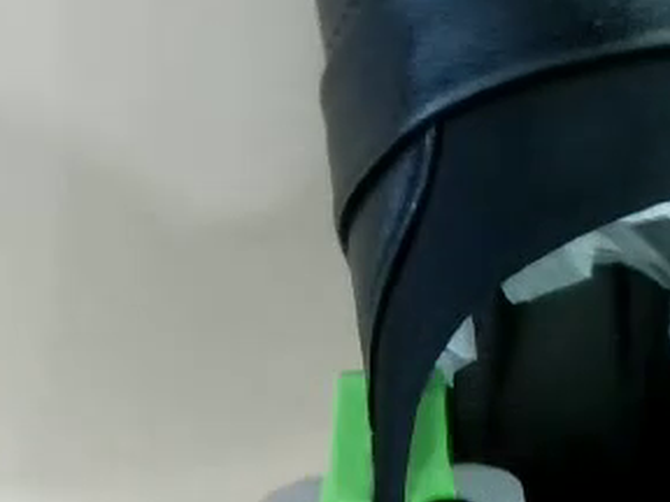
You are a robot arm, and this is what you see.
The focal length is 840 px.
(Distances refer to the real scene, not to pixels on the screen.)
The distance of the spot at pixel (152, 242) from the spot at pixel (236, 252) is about 1 inch.
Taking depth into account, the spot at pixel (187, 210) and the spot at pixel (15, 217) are 2 inches apart.
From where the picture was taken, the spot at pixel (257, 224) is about 10 inches away.
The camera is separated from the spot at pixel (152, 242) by 10 inches.
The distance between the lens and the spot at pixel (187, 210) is 9 inches.
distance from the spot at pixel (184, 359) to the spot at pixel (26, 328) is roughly 2 inches
